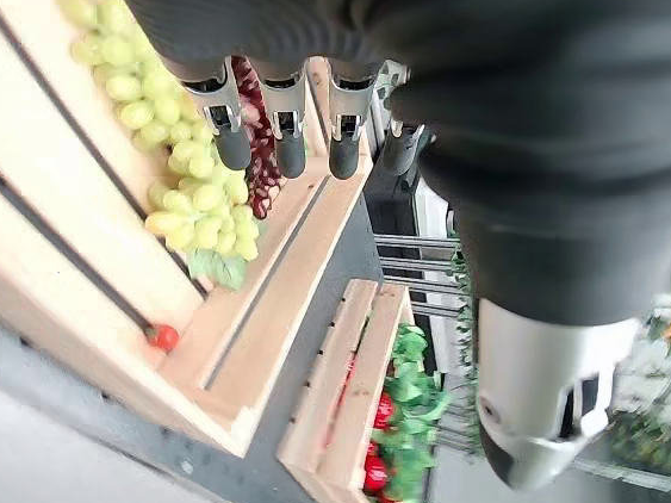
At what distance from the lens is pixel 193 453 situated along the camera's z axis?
1.466 ft

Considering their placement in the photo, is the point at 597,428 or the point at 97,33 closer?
the point at 597,428

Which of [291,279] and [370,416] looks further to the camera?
[370,416]

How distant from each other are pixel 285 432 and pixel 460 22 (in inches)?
27.69

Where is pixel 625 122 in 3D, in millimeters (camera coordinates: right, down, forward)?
(37, -16, 49)

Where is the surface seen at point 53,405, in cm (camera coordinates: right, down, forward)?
(-23.3, 12.8, 30.1)

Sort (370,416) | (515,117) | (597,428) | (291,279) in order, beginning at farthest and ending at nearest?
(370,416) → (291,279) → (597,428) → (515,117)

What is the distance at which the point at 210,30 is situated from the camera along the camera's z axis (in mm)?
80

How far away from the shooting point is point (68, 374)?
306mm

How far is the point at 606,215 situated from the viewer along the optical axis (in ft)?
0.179

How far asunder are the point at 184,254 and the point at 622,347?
0.398m

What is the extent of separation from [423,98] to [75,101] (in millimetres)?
335

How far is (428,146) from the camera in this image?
0.236 ft

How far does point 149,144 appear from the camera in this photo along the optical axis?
35.8cm

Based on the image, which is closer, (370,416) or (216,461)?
(216,461)

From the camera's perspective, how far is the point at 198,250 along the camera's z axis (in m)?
0.415

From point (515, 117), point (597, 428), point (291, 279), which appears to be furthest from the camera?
point (291, 279)

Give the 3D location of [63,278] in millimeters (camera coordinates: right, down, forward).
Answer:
(-222, 22, 304)

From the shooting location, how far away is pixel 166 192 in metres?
0.368

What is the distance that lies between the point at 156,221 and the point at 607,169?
0.371 m

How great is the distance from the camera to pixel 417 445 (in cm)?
74.0

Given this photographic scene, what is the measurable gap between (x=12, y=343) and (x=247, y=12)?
12.50 inches

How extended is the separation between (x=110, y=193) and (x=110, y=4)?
0.502 ft
